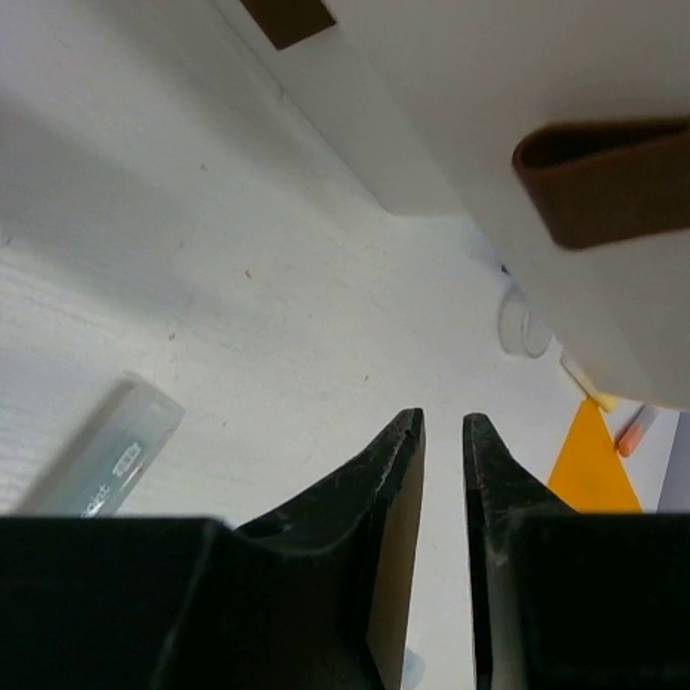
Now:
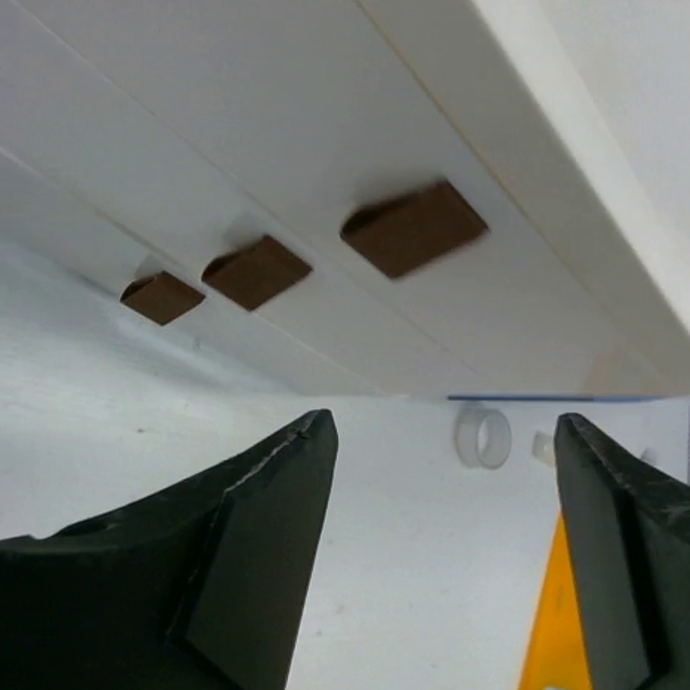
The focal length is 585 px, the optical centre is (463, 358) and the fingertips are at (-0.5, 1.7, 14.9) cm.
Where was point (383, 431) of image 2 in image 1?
[437, 278]
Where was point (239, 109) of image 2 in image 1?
out of view
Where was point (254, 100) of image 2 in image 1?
out of view
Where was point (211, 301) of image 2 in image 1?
[337, 32]
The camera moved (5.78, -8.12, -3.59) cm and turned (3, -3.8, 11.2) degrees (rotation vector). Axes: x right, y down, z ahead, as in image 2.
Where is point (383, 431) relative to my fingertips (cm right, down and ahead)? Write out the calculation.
Same point in image 1: (437, 278)
Lens distortion: small
Without the rotation = (437, 278) rotated by (-3, 3.8, -11.2) degrees = (464, 312)
Parallax in y = 312 − 431 = -119 px
Pixels from centre = 312 − 358 = -46 px
Depth = (focal length × move down − pixels from centre × move ahead) ÷ parallax = (585 × (-8.12) − (-46) × (-3.59)) ÷ (-119) = (-4750.2 − 165.14) ÷ (-119) = -4915.34 ÷ (-119) = 41.3 cm
Right of the camera = (x − centre x) × depth ÷ focal length = (383 − 463) × 41.3 ÷ 585 = -5.6 cm
Down from the camera = (y − centre y) × depth ÷ focal length = (431 − 358) × 41.3 ÷ 585 = 5.2 cm
Offset = (right, down, depth) − fingertips = (-5.6, 5.2, 41.3) − (-0.5, 1.7, 14.9) = (-5.1, 3.5, 26.4) cm
Between the fingers? no
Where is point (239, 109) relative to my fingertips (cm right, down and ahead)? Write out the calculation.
Same point in image 1: out of view, so can't triangulate
Depth ≈ 13.8 cm
Right of the camera = (x − centre x) × depth ÷ focal length = (239 − 463) × 13.8 ÷ 585 = -5.3 cm
Down from the camera = (y − centre y) × depth ÷ focal length = (109 − 358) × 13.8 ÷ 585 = -5.9 cm
Offset = (right, down, depth) − fingertips = (-5.3, -5.9, 13.8) − (-0.5, 1.7, 14.9) = (-4.8, -7.6, -1.1) cm
Between the fingers? no
